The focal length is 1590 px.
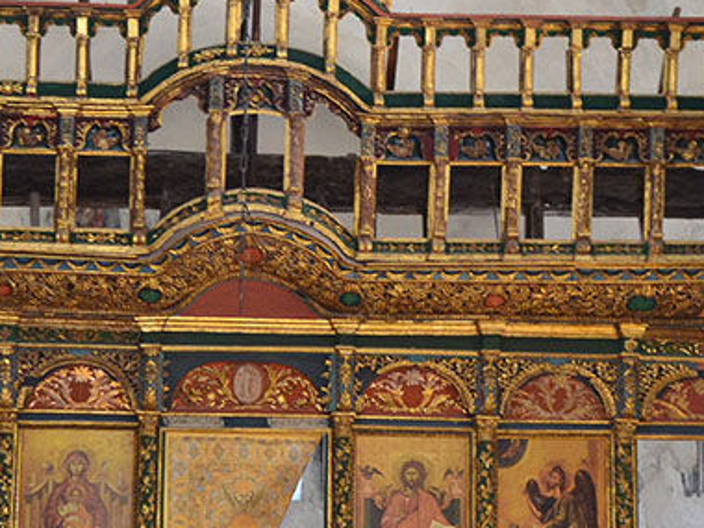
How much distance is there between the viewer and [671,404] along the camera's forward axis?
36.9 ft

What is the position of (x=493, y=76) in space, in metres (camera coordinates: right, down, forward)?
(1.35, -1.77, 15.45)

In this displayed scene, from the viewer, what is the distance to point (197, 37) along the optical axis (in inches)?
626

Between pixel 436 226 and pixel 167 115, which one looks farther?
pixel 167 115

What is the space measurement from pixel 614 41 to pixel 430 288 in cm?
207

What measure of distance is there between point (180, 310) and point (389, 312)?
146 centimetres

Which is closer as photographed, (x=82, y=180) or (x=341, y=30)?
(x=82, y=180)

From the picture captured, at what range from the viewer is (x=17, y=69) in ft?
46.9

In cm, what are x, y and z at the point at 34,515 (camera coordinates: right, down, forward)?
(-220, 174, 1088)

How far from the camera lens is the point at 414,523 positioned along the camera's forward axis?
36.0ft

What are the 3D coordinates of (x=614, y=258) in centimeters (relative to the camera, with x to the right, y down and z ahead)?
(177, -3, 1083)

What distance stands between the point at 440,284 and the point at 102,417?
2.52m

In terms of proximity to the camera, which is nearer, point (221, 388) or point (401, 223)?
point (221, 388)

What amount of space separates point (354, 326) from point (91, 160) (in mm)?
2344

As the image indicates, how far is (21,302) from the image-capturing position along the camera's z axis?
1090 centimetres

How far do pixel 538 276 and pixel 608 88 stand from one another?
186 inches

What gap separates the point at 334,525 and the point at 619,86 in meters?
3.54

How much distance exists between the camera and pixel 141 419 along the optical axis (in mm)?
10989

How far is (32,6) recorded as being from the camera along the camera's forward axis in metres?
10.8

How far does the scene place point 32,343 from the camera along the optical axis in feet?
36.3

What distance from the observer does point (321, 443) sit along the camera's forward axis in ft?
37.4
